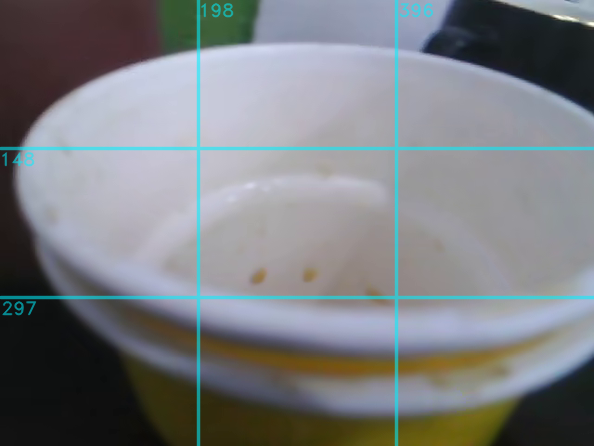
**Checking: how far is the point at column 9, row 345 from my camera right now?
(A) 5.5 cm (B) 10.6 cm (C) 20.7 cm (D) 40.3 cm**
B

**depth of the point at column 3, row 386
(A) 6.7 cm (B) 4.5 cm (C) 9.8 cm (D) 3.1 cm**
C

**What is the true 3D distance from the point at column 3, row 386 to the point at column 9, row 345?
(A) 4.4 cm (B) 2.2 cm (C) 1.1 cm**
C

